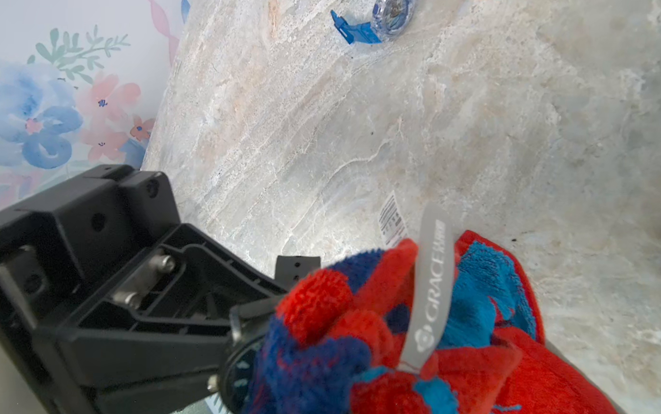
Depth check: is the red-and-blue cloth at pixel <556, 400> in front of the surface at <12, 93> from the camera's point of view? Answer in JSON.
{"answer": true}
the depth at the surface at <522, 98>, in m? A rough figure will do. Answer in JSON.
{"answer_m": 0.24}
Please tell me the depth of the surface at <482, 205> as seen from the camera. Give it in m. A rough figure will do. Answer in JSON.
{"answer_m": 0.24}
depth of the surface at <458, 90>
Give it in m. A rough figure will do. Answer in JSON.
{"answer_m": 0.26}
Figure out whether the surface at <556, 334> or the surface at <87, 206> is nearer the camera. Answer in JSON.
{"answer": "surface at <87, 206>"}
